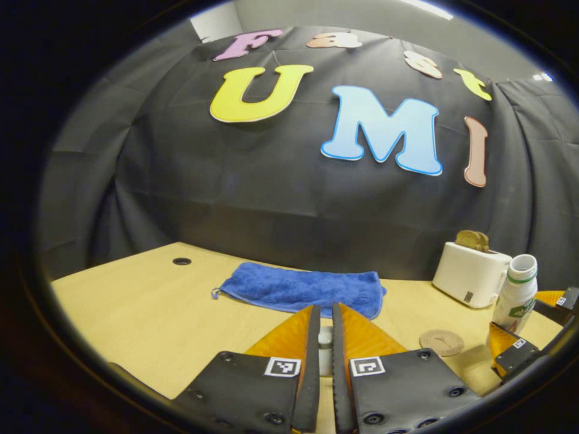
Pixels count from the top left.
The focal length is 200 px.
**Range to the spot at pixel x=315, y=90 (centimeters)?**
roughly 53.0 cm

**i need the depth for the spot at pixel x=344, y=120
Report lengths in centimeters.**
roughly 51.9 cm

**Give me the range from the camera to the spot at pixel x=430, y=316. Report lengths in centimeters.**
roughly 30.4 cm

